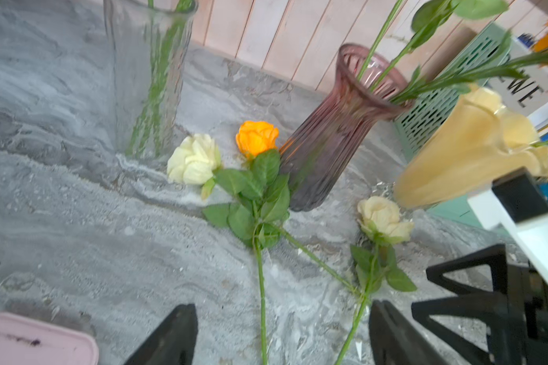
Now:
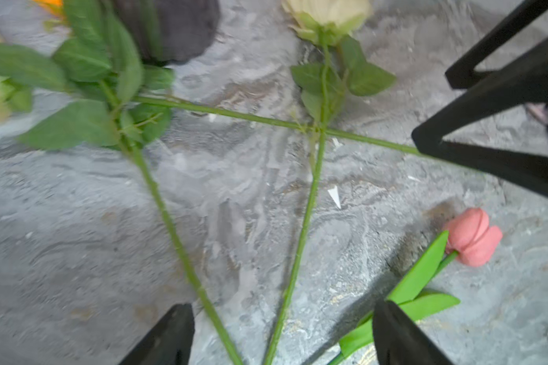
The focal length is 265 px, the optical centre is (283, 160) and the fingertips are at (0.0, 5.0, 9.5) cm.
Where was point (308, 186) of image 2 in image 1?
[345, 332]
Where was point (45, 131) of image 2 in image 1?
[213, 211]
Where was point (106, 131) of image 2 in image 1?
[244, 230]
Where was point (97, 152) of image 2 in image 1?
[233, 238]
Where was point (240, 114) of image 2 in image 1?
[316, 258]
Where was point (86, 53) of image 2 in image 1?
[253, 182]
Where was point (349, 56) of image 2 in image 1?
[390, 258]
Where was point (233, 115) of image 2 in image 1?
[312, 257]
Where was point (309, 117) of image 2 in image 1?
[356, 283]
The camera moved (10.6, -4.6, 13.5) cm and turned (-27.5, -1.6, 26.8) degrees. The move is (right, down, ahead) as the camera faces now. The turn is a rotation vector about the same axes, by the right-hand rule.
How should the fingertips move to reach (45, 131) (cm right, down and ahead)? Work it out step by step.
In image 1: (213, 211)
Lens distortion: small
With the camera's turn undone = (213, 211) rotated by (27.5, 1.6, -26.8) degrees = (222, 111)
Disparity in x = 222 - 45 = 177 px
Pixels from centre = 222 - 283 = -61 px
Depth = (focal length × move right - pixels from centre × move ahead) / disparity = (265 × 10.6 - (-61) × 13.5) / 177 = (2809 - (-823.5)) / 177 = 3632.5 / 177 = 20.5 cm
Right of the camera = (x - centre x) × depth / focal length = (45 - 283) × 20.5 / 265 = -18.4 cm
Down from the camera = (y - centre y) × depth / focal length = (131 - 160) × 20.5 / 265 = -2.2 cm
Offset = (right, down, depth) - fingertips = (-18.4, -2.2, 20.5) - (0.0, 5.0, 9.5) = (-18.4, -7.2, 11.0) cm
Is that point where the fingertips would close? no
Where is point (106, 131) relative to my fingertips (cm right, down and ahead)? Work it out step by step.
In image 1: (244, 230)
Lens distortion: small
With the camera's turn undone = (244, 230) rotated by (27.5, 1.6, -26.8) degrees = (258, 113)
Disparity in x = 258 - 106 = 152 px
Pixels from centre = 258 - 283 = -25 px
Depth = (focal length × move right - pixels from centre × move ahead) / disparity = (265 × 10.6 - (-25) × 13.5) / 152 = (2809 - (-337.5)) / 152 = 3146.5 / 152 = 20.7 cm
Right of the camera ≈ -13.8 cm
Down from the camera ≈ -2.1 cm
Offset = (right, down, depth) - fingertips = (-13.8, -2.1, 20.7) - (0.0, 5.0, 9.5) = (-13.8, -7.1, 11.2) cm
Is that point where the fingertips would close? no
